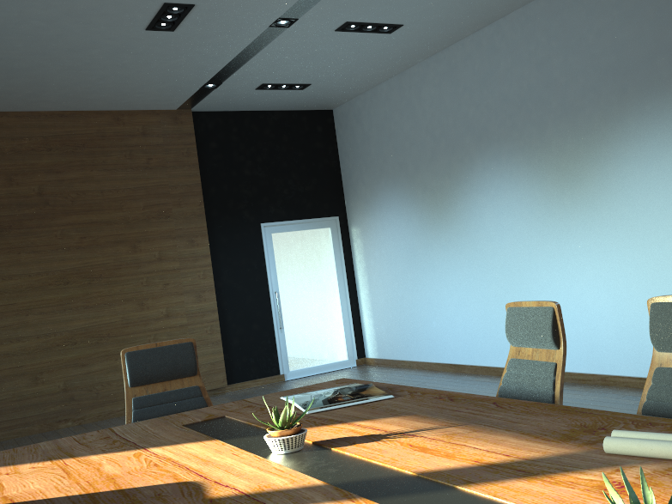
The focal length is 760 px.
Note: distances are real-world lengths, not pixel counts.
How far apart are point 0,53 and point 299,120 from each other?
457 cm

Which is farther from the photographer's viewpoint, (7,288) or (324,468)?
(7,288)

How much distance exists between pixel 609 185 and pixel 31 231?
6.39m

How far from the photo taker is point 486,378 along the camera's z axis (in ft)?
27.2

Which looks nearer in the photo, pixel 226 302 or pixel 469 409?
pixel 469 409

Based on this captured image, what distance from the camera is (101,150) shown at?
9.40 m

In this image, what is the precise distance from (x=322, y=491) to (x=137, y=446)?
1.24 meters

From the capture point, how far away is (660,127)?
616 centimetres

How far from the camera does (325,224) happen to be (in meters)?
10.8

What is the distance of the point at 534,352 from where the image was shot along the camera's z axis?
3359 millimetres

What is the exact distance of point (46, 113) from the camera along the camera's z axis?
9.14 metres

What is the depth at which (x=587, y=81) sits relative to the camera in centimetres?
679

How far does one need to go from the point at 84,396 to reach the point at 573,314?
5.66 metres

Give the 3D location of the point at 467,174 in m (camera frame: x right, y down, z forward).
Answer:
(1.47, -0.86, 8.46)

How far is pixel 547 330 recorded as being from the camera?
3211 mm

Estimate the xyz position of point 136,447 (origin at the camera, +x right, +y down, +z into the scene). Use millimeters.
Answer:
(-769, 754, 2956)

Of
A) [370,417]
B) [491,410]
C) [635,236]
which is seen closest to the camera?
[491,410]

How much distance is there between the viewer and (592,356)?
707 centimetres

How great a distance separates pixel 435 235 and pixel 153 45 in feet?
12.7

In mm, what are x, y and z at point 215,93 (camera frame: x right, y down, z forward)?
(-1453, -1923, 9286)

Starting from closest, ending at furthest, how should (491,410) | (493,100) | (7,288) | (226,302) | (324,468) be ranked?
(324,468)
(491,410)
(493,100)
(7,288)
(226,302)

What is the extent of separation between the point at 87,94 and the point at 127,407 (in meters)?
5.61

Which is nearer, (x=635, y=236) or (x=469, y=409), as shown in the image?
(x=469, y=409)
